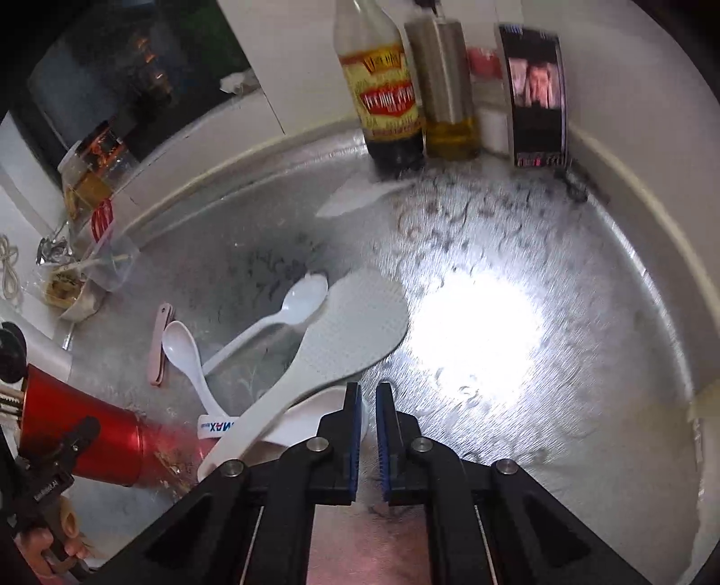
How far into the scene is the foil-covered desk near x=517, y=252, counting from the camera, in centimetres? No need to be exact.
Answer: Looks like 18 centimetres.
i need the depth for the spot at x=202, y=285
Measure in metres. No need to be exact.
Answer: The depth is 0.26 metres.
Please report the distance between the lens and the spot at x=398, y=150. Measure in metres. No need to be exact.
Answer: The depth is 0.26 metres.
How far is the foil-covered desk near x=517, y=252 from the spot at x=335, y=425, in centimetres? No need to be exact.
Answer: Estimated: 18 centimetres.
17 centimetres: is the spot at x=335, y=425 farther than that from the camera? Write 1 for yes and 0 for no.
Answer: 0
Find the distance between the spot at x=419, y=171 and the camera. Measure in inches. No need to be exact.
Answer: The depth is 10 inches.
